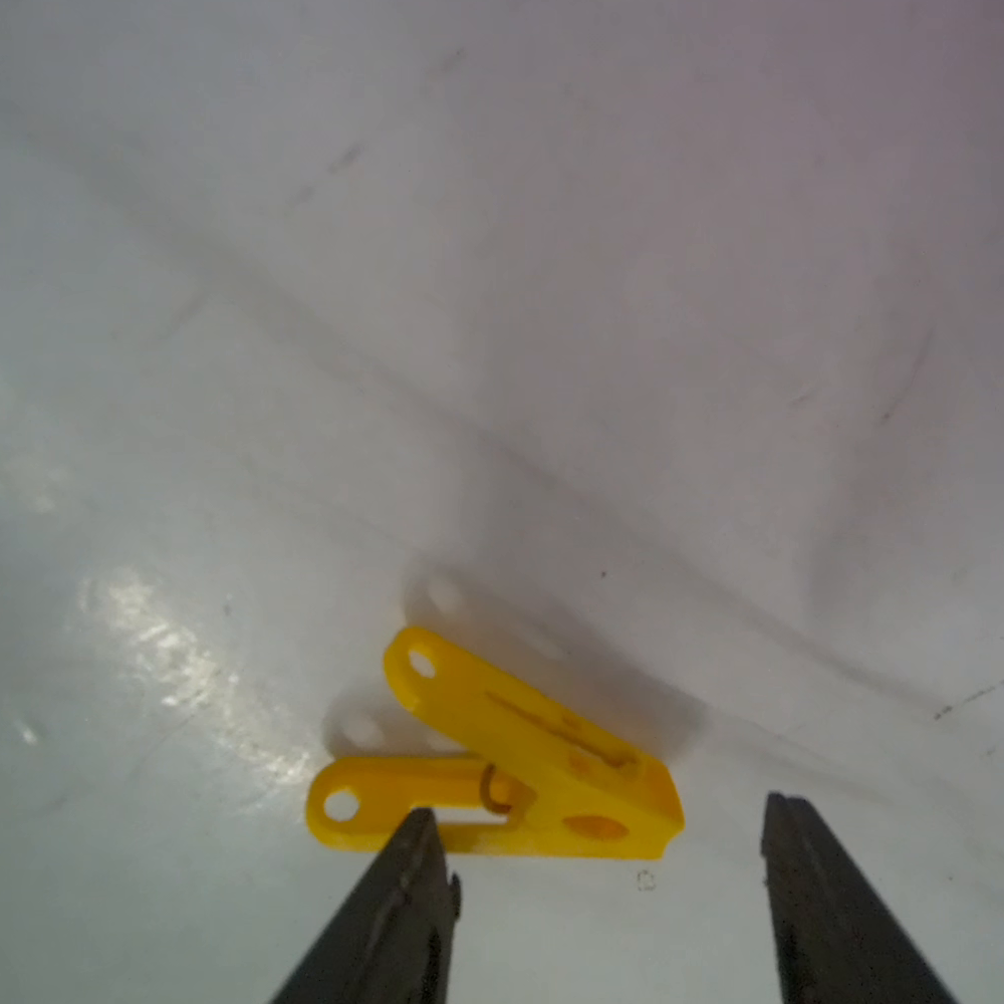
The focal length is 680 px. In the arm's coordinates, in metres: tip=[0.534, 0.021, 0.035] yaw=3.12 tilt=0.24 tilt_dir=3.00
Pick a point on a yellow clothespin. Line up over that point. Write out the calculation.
Yellow clothespin: at (580, 792)
Where the gripper would land: (568, 774)
Offset right in the image ≈ 0.002 m
Offset up in the image ≈ -0.003 m
Image right, in the arm's axes = (cos(yaw), sin(yaw)) = (cos(3.12), sin(3.12)) = (-1.000, 0.022)
Image up, in the arm's axes = (-sin(yaw), cos(yaw)) = (-0.022, -1.000)
Move = offset right × image right + offset up × image up = 0.002 × (-1.000, 0.022) + (-0.003) × (-0.022, -1.000) = (-0.002, 0.003) m
Goal = tip + move = (0.534, 0.021) + (-0.002, 0.003) = (0.532, 0.024) m
Distance to move = √((-0.002)² + 0.003²) = 0.004 m
Lined up to begin with (within 0.02 m)? 0.004 < 0.02, so yes
